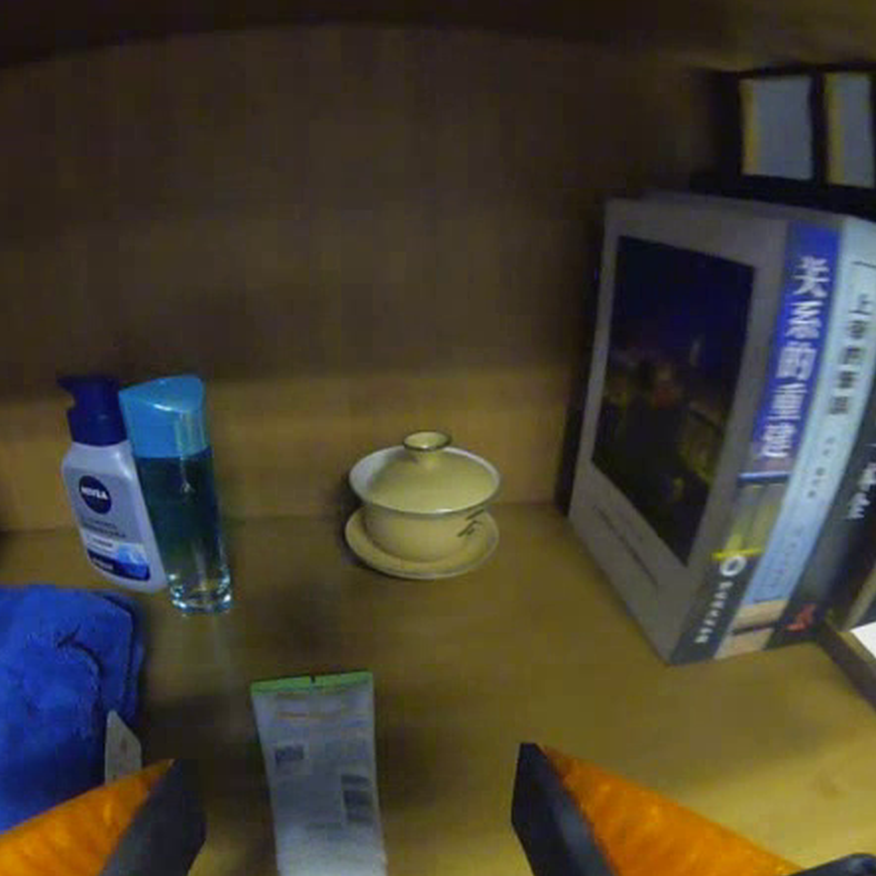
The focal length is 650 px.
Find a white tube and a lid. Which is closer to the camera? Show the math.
White tube: pixel (310, 710), depth ~ 26.4 cm
Lid: pixel (425, 476), depth ~ 34.0 cm
Depths: 26.4 < 34.0
Closer: white tube
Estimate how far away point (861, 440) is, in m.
0.226
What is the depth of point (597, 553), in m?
0.370
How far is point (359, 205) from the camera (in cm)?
33.8
